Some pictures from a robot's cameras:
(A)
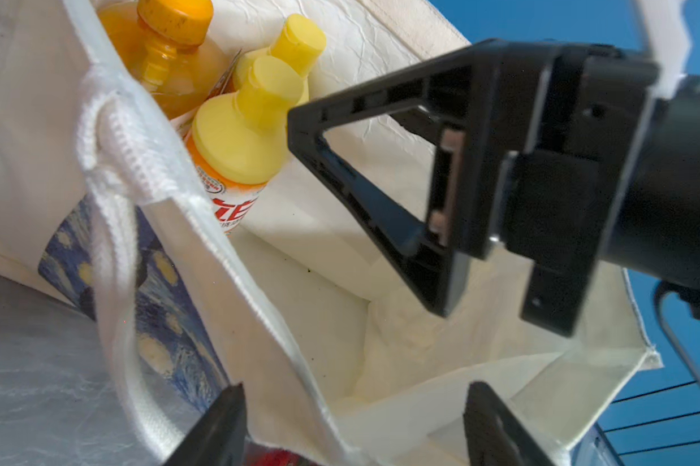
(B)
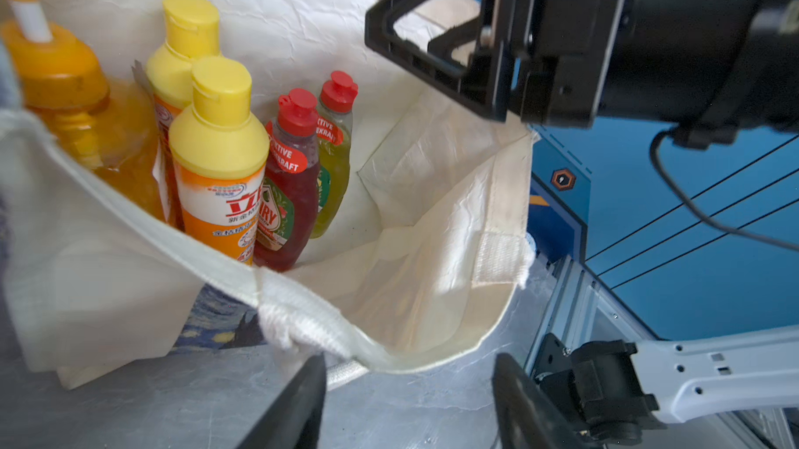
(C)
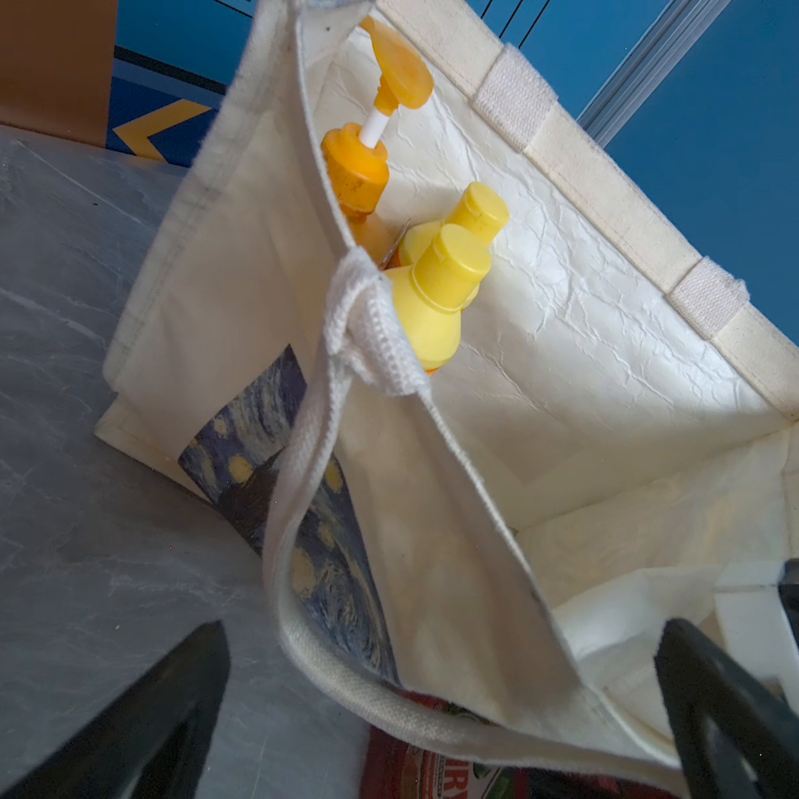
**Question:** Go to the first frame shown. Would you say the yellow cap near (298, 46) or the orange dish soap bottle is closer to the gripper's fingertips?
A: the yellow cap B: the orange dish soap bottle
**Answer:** B: the orange dish soap bottle

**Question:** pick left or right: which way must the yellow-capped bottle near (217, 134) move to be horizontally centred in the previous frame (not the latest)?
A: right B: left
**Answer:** A: right

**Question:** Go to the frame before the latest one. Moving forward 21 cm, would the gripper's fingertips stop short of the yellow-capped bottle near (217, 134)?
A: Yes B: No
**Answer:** B: No

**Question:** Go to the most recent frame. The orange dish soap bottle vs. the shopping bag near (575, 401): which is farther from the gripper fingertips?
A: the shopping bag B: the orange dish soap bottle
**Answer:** A: the shopping bag

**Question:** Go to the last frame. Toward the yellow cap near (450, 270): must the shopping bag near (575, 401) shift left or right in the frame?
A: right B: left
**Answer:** B: left

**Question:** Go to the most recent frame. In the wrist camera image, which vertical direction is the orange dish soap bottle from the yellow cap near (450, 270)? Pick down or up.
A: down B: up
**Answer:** B: up

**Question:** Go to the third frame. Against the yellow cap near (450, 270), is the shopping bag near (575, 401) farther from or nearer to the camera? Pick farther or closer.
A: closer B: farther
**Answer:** B: farther

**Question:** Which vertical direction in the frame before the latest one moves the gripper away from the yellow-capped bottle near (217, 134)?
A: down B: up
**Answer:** A: down

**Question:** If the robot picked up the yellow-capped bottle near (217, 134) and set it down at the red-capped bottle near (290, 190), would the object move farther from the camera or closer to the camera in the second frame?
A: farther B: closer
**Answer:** A: farther

